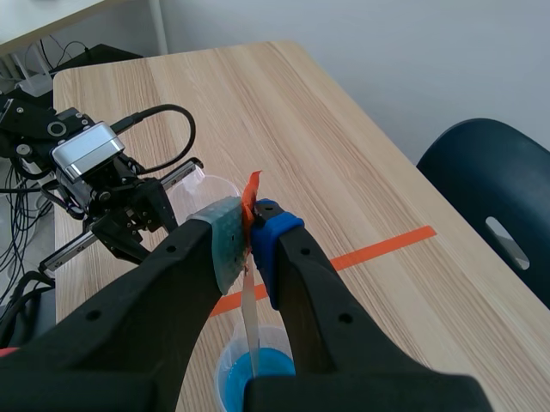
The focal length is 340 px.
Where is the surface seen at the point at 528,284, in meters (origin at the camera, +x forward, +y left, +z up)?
(0.549, -0.410, -0.133)

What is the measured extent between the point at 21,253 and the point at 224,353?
4.296 feet

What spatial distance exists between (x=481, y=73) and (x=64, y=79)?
3.405 ft

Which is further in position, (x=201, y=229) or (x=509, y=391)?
(x=509, y=391)

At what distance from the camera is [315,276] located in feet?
0.259

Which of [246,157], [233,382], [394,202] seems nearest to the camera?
[233,382]

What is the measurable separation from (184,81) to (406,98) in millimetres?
684

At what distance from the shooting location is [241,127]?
0.662 meters

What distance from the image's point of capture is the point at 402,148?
3.872ft

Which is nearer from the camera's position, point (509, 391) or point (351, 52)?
point (509, 391)

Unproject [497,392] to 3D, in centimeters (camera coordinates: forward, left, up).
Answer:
(38.0, -24.9, -21.7)

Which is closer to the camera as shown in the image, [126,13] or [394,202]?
[394,202]

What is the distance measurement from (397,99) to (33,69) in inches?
59.86

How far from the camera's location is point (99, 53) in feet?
4.544

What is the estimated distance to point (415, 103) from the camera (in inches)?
41.23

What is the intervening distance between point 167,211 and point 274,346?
0.206m

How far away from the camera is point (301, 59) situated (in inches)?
33.33

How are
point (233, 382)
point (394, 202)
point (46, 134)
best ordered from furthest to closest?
point (394, 202) → point (233, 382) → point (46, 134)

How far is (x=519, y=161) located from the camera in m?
0.561

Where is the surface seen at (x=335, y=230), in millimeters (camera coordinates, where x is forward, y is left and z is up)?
(515, -84, -40)

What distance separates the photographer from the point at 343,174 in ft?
1.943

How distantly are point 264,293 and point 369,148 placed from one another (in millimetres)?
356

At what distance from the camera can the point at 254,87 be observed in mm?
755
